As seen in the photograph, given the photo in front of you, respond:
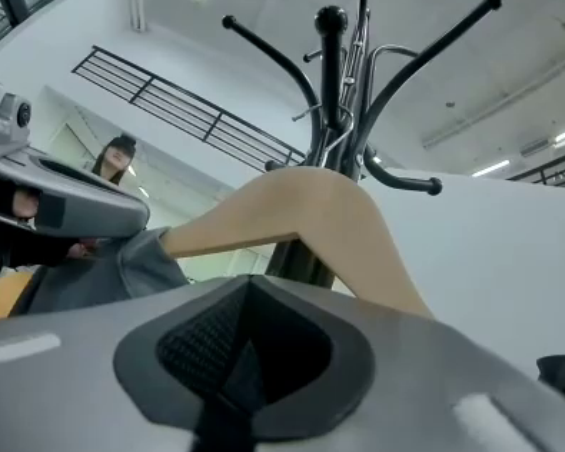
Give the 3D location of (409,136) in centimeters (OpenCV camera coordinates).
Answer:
(344.2, -218.5, 499.7)

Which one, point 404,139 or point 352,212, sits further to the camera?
point 404,139

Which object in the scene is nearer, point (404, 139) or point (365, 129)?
point (365, 129)

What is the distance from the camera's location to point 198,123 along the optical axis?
3.41 meters

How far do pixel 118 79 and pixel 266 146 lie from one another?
3379mm

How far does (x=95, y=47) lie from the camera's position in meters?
2.57

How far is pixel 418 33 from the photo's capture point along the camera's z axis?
2.74 m

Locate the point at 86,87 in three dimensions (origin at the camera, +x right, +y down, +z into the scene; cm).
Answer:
(-383.4, -247.2, 259.9)

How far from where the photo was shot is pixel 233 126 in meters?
3.57

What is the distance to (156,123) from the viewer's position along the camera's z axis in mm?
3169

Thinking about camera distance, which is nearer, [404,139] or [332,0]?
[332,0]

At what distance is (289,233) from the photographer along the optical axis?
11.7 centimetres

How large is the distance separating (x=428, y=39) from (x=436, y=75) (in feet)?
2.49

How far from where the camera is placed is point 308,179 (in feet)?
0.41

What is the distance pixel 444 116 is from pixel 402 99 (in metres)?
1.20

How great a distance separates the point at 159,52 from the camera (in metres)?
3.10

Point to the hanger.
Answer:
(305, 225)

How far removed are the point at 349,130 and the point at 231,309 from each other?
174mm
